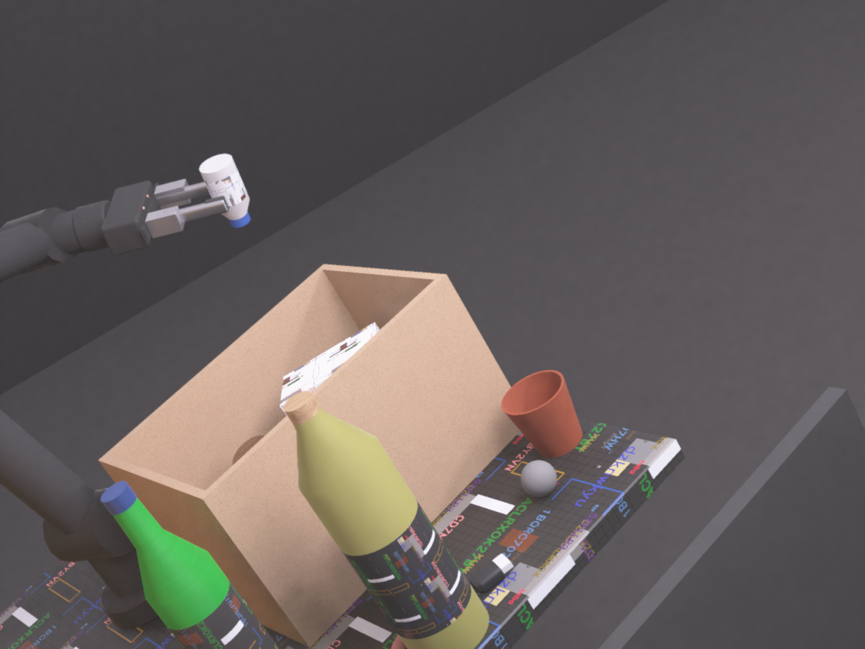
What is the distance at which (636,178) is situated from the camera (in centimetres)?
367.4

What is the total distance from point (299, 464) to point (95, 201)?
10.899 feet

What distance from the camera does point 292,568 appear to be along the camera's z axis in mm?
1541

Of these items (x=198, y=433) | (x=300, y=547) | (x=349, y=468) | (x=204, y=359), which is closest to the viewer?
(x=349, y=468)

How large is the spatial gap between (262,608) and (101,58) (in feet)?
10.086

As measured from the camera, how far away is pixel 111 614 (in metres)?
1.769

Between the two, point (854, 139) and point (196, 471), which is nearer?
point (196, 471)

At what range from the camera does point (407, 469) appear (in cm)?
162.2

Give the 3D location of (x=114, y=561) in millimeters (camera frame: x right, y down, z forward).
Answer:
(-385, 287, 1750)

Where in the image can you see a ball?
(538,478)

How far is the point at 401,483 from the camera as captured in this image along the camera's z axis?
4.500ft

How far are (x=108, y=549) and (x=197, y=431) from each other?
0.174 meters

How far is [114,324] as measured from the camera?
465.6 centimetres

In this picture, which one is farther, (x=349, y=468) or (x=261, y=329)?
(x=261, y=329)

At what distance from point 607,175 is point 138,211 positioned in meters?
1.937

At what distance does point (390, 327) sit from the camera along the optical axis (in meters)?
1.593

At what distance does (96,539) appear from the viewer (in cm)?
170.5

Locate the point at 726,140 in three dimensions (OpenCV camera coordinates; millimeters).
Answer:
(734, -460, 3602)
